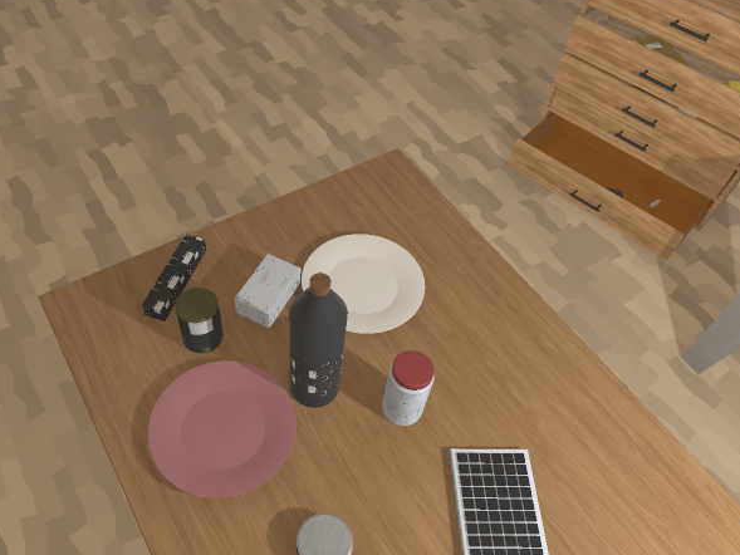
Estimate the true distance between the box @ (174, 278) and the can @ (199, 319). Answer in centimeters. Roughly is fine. 17 cm
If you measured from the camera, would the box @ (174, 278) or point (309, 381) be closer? Point (309, 381)
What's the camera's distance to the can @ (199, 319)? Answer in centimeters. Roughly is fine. 113 cm
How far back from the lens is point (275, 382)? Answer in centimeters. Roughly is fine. 118 cm
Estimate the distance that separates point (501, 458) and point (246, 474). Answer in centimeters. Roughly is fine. 42 cm
